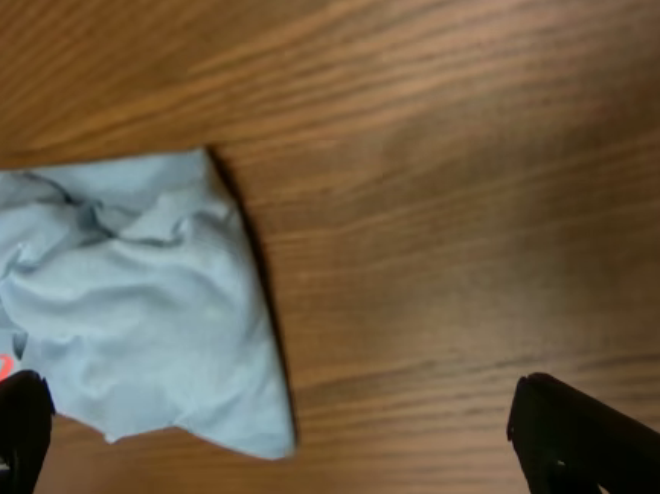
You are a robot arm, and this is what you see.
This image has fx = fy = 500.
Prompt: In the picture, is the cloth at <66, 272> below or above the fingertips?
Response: Above.

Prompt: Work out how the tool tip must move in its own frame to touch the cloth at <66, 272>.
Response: Left by 11.8 cm / down by 6.8 cm / forward by 16.0 cm.

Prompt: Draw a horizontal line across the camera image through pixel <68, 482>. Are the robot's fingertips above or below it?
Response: Above.

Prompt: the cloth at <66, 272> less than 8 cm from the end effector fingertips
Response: No.

